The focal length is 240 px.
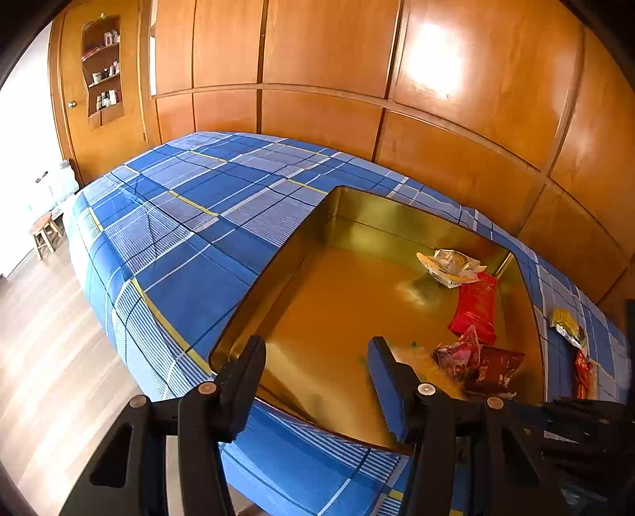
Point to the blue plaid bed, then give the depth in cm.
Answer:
(190, 238), 28.9 cm

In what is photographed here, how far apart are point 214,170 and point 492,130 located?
1.903 feet

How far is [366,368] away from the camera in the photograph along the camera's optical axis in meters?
0.197

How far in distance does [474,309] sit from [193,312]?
0.295m

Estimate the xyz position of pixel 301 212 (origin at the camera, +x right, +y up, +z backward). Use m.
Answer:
(-0.021, 0.093, -0.346)

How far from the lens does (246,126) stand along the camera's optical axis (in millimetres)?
648

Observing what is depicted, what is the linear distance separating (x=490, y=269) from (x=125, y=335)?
481 mm

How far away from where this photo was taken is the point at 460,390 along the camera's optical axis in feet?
0.577

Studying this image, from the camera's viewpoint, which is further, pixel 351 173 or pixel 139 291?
pixel 351 173

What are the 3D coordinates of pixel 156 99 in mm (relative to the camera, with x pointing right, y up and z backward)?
(-784, 875, -763)

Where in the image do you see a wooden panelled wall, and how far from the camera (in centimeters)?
(436, 159), 44.0 centimeters

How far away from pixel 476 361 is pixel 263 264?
0.242m

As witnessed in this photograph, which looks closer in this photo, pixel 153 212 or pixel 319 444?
pixel 319 444

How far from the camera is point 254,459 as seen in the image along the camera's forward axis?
5.51 inches

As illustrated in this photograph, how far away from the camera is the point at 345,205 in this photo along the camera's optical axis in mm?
322

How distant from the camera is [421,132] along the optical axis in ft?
1.380

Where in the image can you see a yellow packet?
(567, 325)

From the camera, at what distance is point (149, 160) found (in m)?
0.491

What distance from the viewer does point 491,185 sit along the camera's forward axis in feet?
1.297

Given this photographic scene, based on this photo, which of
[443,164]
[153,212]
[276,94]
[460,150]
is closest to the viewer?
[153,212]

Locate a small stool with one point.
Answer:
[43,237]

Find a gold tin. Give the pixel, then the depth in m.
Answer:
[277,273], 0.217 m
